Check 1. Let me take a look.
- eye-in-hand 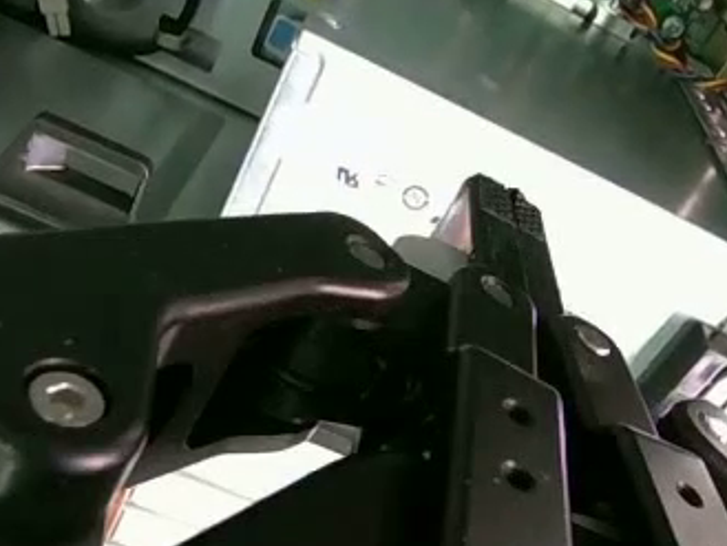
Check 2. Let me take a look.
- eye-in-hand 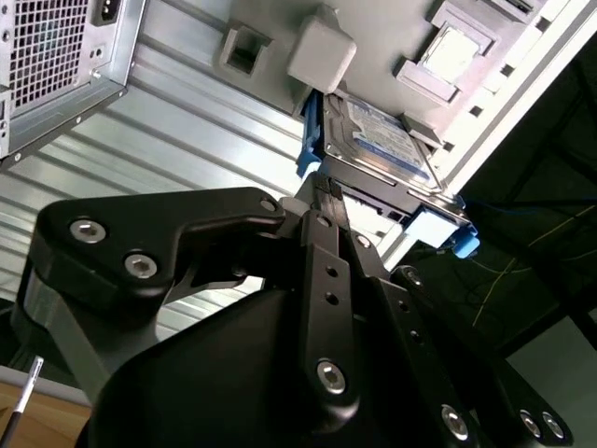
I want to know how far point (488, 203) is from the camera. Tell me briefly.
Close to 128.6 centimetres.
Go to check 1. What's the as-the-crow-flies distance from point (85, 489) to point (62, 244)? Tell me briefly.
Just about 3.0 centimetres.
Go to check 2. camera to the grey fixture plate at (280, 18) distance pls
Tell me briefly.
About 29.8 centimetres.
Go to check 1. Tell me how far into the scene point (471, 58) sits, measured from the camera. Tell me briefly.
Close to 23.1 centimetres.
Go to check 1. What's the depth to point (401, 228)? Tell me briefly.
Maybe 21.9 centimetres.
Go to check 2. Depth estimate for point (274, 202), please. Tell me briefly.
About 12.2 centimetres.
